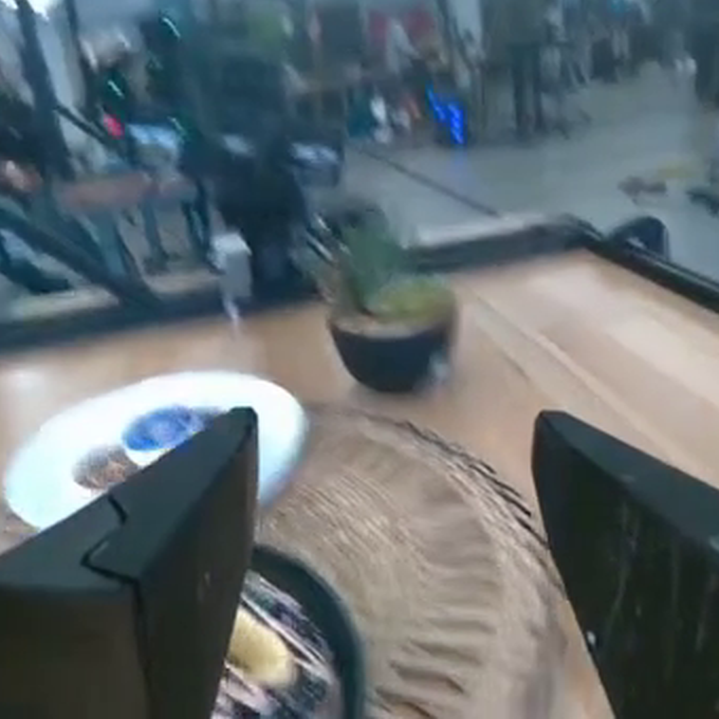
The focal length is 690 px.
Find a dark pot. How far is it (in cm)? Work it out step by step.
Position in the image: (392, 360)
Edges: (342, 357), (450, 353)
Size in the image = sqrt((450 - 342)^2 + (357 - 353)^2) = 108 px
Physical size: about 8.3 cm
Depth = focal length * physical size / size in the image = 690 * 8.3 / 108 = 53.0 cm
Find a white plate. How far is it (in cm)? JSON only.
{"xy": [43, 493], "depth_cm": 42.9}
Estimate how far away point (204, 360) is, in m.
0.658
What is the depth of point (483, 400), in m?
0.510
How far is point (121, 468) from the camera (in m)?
0.436
